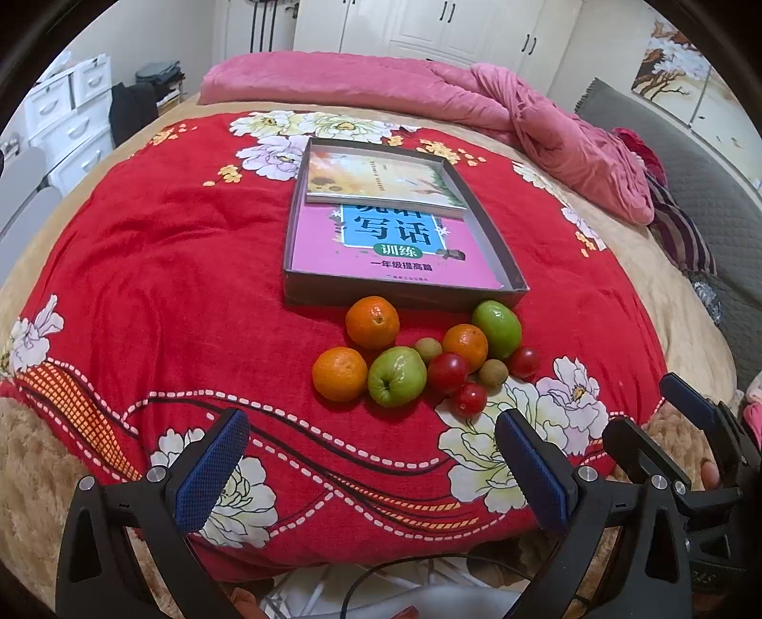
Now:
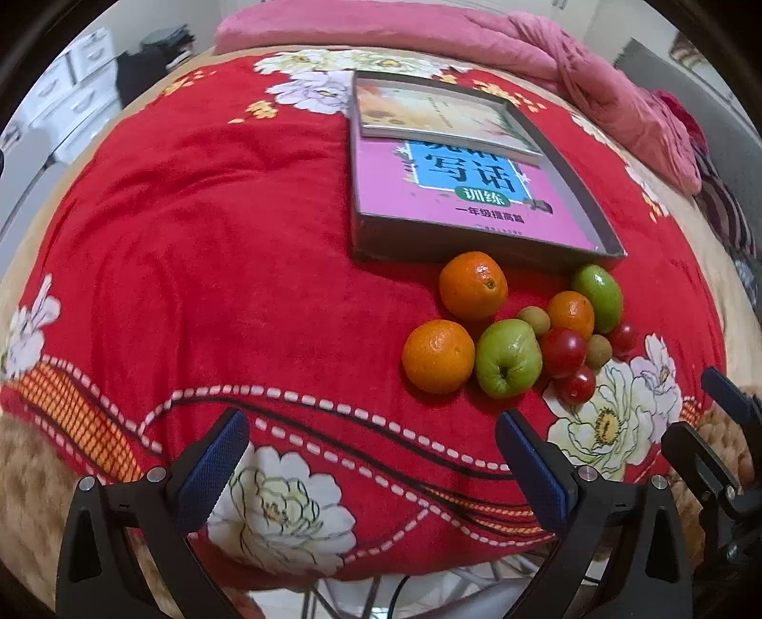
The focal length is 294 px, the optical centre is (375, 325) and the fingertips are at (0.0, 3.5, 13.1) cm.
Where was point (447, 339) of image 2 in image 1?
[341, 359]
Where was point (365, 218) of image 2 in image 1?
[289, 274]
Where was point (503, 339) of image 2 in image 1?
[386, 360]
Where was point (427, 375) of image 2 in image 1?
[326, 386]
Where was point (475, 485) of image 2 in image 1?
[371, 476]
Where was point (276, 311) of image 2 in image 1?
[226, 338]
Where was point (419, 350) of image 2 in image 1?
[321, 367]
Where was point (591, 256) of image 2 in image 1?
[491, 294]
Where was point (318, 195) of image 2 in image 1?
[265, 252]
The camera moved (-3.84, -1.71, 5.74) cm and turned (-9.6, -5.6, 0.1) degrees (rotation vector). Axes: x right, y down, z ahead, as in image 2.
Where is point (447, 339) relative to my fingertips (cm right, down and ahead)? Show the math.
In image 1: (341, 359)
Lens distortion: small
Without the rotation = (341, 359) rotated by (9.6, 5.6, -0.1) degrees = (370, 310)
Shift in x = 370 - 447 = -77 px
Pixels from centre = 370 - 375 = -5 px
Depth = (focal length * move right - pixels from centre * move ahead) / shift = (294 * (-3.84) - (-5) * 5.74) / (-77) = (-1128.96 - (-28.7)) / (-77) = -1100.26 / (-77) = 14.3 cm
Right of the camera = (x - centre x) * depth / focal length = (447 - 375) * 14.3 / 294 = 3.5 cm
Down from the camera = (y - centre y) * depth / focal length = (339 - 325) * 14.3 / 294 = 0.7 cm
From the fingertips = (right, down, depth) - fingertips = (3.5, 0.7, 14.3) - (0.0, 3.5, 13.1) = (3.5, -2.8, 1.2) cm
Would closing now pinch that exact spot? no
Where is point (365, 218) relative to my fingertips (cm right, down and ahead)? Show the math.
In image 1: (289, 274)
Lens distortion: too large to triangulate
Depth by eye ~ 14.9 cm
Right of the camera ~ -0.5 cm
Down from the camera ~ -5.7 cm
From the fingertips = (right, down, depth) - fingertips = (-0.5, -5.7, 14.9) - (0.0, 3.5, 13.1) = (-0.5, -9.2, 1.8) cm
Would closing now pinch that exact spot? no
